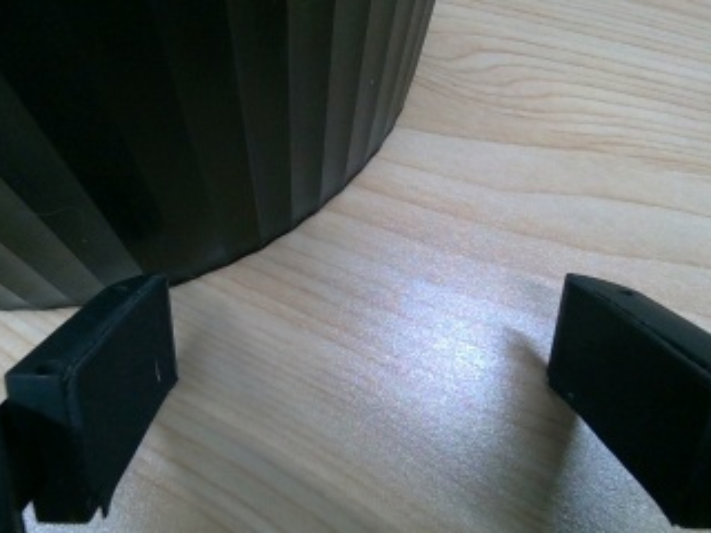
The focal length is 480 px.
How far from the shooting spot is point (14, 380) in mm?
54

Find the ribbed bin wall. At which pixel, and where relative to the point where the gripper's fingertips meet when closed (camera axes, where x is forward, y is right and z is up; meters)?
(125, 123), offset (-0.050, -0.031, 0.026)

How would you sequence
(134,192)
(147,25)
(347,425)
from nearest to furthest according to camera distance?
(147,25), (134,192), (347,425)

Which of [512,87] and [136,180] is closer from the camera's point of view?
[136,180]

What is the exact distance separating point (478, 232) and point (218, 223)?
0.206 feet

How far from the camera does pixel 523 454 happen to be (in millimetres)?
96

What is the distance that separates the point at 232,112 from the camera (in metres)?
0.072

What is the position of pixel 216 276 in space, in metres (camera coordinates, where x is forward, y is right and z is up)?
(0.110, -0.032, -0.002)

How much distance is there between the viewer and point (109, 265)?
88 mm

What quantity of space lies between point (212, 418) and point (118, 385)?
0.106 ft

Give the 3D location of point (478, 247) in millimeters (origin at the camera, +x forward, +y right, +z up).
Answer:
(118, 29, 5)

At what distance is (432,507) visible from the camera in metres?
0.090

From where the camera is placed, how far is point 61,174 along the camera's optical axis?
6.6cm

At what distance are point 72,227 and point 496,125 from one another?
0.363 ft

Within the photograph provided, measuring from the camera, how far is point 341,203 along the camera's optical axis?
122 mm

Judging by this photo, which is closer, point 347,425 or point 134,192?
point 134,192

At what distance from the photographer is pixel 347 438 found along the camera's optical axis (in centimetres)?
9.5

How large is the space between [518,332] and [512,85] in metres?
0.079
